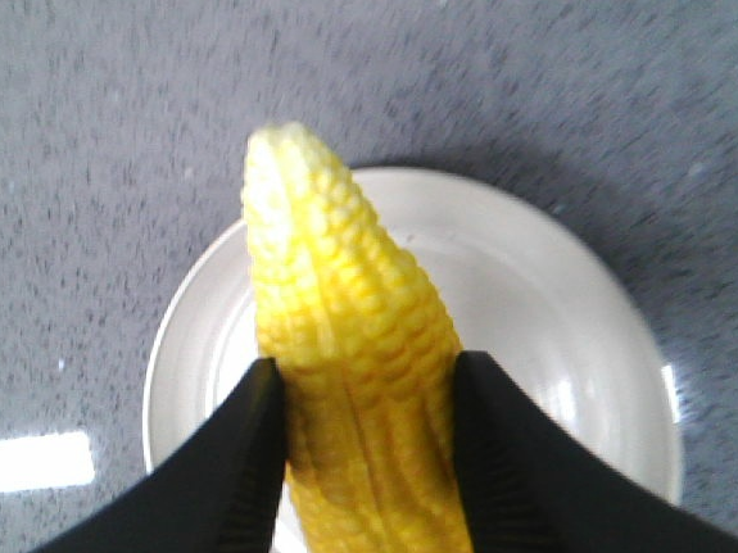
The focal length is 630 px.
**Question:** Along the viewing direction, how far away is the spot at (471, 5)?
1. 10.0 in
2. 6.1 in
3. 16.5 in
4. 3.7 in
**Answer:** 1

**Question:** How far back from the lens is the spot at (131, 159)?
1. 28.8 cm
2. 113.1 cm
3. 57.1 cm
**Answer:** 1

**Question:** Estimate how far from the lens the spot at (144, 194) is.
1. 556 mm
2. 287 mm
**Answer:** 2

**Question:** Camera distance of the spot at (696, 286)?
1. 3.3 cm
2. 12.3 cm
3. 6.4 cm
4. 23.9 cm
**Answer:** 4

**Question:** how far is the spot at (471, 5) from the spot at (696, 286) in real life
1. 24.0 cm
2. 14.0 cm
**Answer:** 2

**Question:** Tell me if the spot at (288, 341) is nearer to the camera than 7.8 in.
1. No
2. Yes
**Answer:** 2

